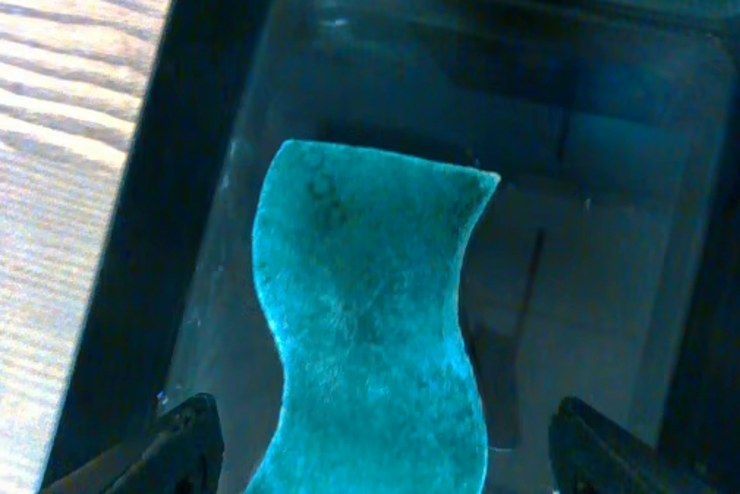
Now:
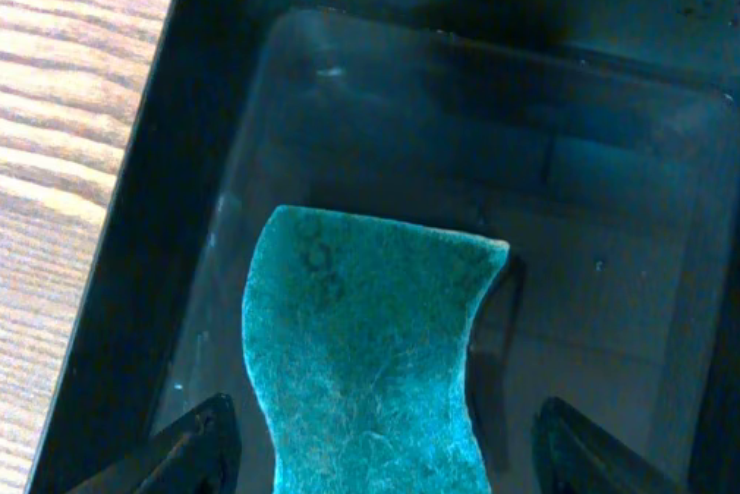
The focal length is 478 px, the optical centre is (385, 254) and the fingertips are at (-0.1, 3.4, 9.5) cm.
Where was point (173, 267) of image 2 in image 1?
[190, 204]
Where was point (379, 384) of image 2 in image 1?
[378, 301]
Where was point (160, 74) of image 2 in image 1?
[176, 17]
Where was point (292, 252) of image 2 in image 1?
[298, 182]
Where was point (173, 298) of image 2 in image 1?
[190, 233]
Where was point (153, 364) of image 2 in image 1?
[174, 289]
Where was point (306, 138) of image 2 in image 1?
[314, 86]
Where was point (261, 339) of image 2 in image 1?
[270, 264]
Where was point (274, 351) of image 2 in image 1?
[282, 274]
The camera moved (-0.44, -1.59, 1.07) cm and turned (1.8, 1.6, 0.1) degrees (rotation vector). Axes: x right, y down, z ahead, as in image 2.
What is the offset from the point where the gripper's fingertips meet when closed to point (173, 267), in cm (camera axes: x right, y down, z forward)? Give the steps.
Same point in image 1: (190, 204)
Lens distortion: small
With the camera's turn undone = (190, 204) rotated by (-1.8, -1.6, -0.1) degrees = (175, 219)
Shift in y = 219 - 267 = -48 px
Pixels from centre = 219 - 254 = -35 px
Depth = (focal length × move down - pixels from centre × move ahead) / shift = (478 × (-1.59) - (-35) × 1.07) / (-48) = (-760.02 - (-37.45)) / (-48) = -722.57 / (-48) = 15.1 cm
Right of the camera = (x - centre x) × depth / focal length = (173 - 385) × 15.1 / 478 = -6.7 cm
Down from the camera = (y - centre y) × depth / focal length = (267 - 254) × 15.1 / 478 = 0.4 cm
From the fingertips = (right, down, depth) - fingertips = (-6.7, 0.4, 15.1) - (-0.1, 3.4, 9.5) = (-6.6, -3.0, 5.6) cm
Between the fingers? no
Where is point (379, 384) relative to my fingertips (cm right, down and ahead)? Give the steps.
Same point in image 1: (378, 301)
Lens distortion: small
With the camera's turn undone = (378, 301) rotated by (-1.8, -1.6, -0.1) degrees = (365, 316)
Shift in y = 316 - 384 = -68 px
Pixels from centre = 316 - 254 = 62 px
Depth = (focal length × move down - pixels from centre × move ahead) / shift = (478 × (-1.59) - 62 × 1.07) / (-68) = (-760.02 - 66.34) / (-68) = -826.36 / (-68) = 12.2 cm
Right of the camera = (x - centre x) × depth / focal length = (379 - 385) × 12.2 / 478 = -0.2 cm
Down from the camera = (y - centre y) × depth / focal length = (384 - 254) × 12.2 / 478 = 3.3 cm
From the fingertips = (right, down, depth) - fingertips = (-0.2, 3.3, 12.2) - (-0.1, 3.4, 9.5) = (-0.1, -0.1, 2.7) cm
Between the fingers? no
